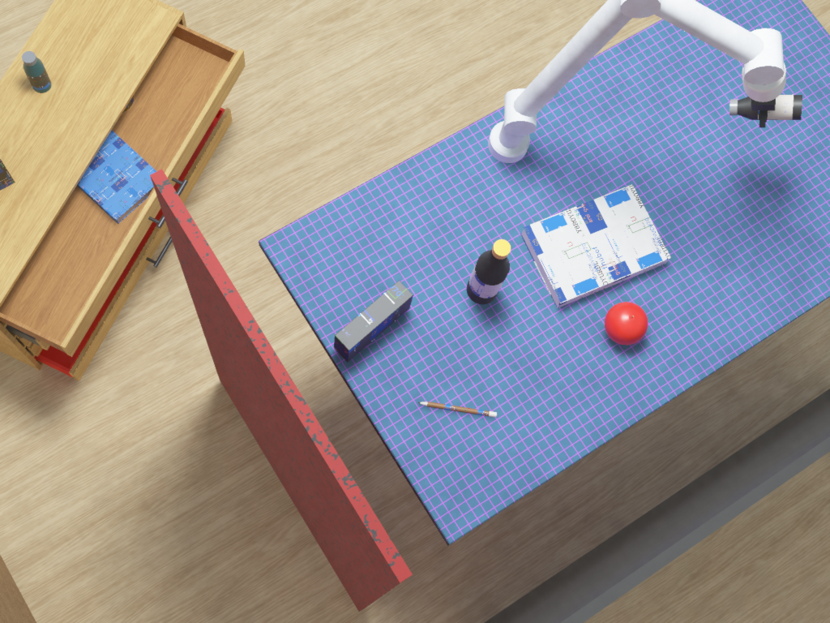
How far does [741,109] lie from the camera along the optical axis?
200.1cm

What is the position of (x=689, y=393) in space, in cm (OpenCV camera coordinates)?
(74.1, 22.2, 296.7)

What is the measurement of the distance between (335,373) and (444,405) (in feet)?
3.006

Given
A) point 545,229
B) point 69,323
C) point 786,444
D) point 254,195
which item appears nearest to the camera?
point 545,229

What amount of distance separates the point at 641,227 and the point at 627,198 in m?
0.065

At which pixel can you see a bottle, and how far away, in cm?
[781, 111], 197.3 cm

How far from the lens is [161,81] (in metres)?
2.683

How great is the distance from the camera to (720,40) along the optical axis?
5.575 feet

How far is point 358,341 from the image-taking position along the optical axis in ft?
6.422

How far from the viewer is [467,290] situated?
2089 mm

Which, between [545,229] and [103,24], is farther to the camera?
[103,24]

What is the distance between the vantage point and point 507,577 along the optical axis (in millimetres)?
2782

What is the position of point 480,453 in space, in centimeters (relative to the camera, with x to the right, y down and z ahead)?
(11.9, 26.0, 200.7)

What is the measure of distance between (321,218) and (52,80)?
881 mm

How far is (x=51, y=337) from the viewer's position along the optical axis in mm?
2475

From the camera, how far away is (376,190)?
213.9cm

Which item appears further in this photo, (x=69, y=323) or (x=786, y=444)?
(x=69, y=323)

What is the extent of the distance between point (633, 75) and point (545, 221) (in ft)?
1.317
